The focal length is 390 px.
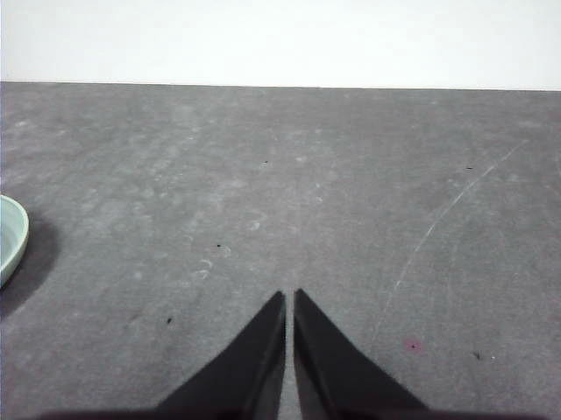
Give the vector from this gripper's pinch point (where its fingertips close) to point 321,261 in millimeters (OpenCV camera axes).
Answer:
(26, 12, 190)

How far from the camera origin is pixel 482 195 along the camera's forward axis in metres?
0.391

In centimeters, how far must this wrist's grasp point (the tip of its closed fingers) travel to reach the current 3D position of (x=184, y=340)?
15.3

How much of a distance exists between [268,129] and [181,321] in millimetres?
336

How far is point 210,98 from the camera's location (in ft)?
2.149

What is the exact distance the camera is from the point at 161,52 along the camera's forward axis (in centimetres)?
68.6

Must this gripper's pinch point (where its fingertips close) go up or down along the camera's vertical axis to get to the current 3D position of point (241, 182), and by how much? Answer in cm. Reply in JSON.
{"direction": "up", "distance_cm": 5.8}

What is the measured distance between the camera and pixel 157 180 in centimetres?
42.6

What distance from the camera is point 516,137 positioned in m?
0.506

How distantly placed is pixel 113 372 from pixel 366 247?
0.666ft

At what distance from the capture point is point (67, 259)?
12.52 inches

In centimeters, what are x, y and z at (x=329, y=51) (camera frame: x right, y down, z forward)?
(6.9, -26.2, 65.7)

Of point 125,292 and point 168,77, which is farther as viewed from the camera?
point 168,77

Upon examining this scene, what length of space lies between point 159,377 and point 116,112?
48.5cm

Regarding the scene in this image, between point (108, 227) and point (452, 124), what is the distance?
45.1 centimetres

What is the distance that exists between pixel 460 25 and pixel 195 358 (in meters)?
0.623

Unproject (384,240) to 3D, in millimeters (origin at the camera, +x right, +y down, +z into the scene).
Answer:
(82, 27, 335)

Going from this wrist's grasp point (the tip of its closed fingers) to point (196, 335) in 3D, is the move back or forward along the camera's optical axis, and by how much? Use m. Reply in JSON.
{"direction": "forward", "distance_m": 0.130}

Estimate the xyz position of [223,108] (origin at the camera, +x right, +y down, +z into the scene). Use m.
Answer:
(-0.099, -0.154, 0.610)

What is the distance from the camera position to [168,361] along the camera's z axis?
23.8 cm

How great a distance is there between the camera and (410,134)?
1.702ft

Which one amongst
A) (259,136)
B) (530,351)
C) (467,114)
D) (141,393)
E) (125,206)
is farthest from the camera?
(467,114)

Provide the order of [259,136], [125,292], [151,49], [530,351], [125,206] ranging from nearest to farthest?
[530,351] < [125,292] < [125,206] < [259,136] < [151,49]

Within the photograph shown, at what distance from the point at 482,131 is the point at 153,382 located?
1.606 feet

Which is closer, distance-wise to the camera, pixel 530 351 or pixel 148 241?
pixel 530 351

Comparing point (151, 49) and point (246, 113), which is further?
point (151, 49)

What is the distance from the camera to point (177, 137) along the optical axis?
522 millimetres
